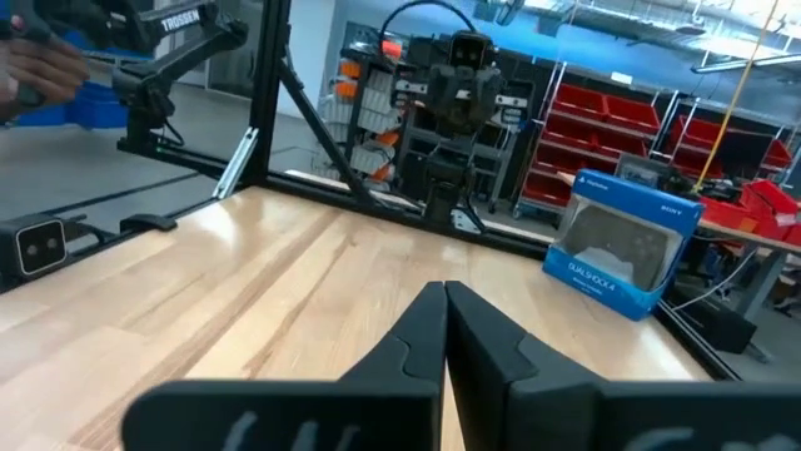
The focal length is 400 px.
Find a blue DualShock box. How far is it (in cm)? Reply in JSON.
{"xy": [622, 251], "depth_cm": 61.0}
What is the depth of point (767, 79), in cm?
453.5
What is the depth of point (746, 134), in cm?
347.9
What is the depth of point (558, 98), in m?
4.119
